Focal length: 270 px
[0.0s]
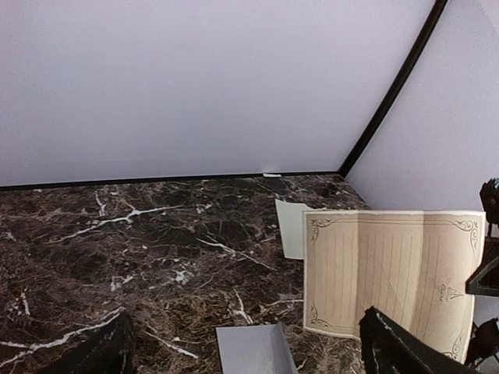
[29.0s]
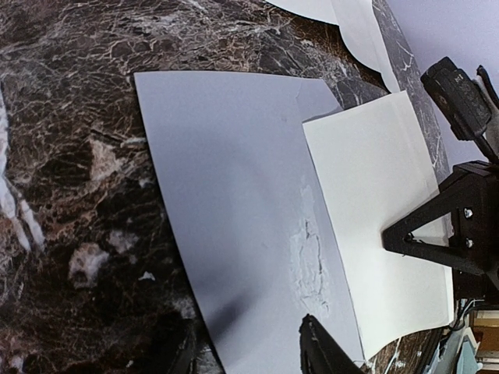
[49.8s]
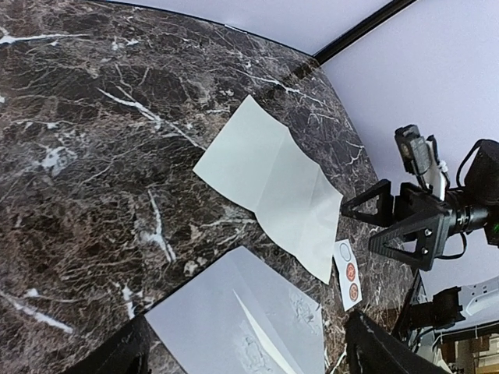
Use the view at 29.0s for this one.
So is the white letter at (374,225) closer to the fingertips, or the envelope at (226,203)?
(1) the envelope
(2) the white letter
1

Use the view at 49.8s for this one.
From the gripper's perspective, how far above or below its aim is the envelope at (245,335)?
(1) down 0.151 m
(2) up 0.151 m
1

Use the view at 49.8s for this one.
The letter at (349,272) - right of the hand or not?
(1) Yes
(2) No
1

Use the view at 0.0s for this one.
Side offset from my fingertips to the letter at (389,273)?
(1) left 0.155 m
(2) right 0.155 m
2

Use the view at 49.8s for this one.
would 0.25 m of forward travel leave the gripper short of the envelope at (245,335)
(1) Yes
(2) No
2

